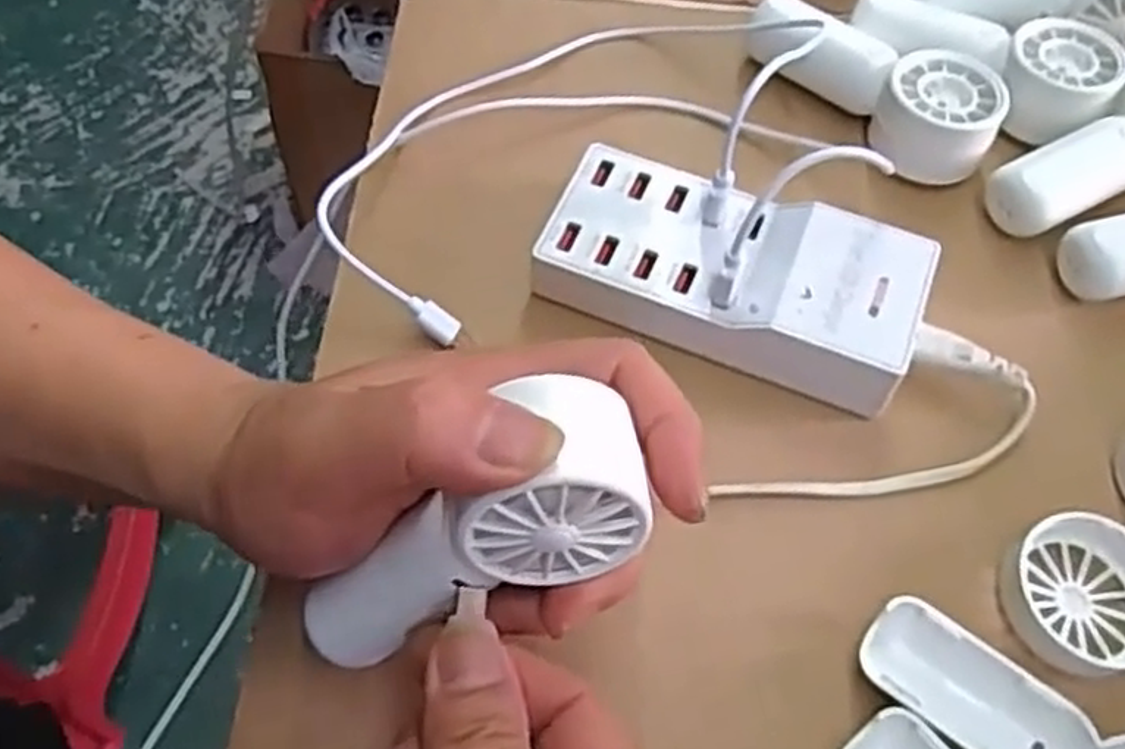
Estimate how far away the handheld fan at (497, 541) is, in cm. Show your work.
Edges: (302, 612), (648, 473)
Real size ≈ 9.7 cm
Size in the image = √((648 - 302)² + (612 - 473)²) = 373 px
Focal length ≈ 1020 px
Distance = focal length × real size / size in the image = 1020 × 9.7 / 373 = 26.5 cm
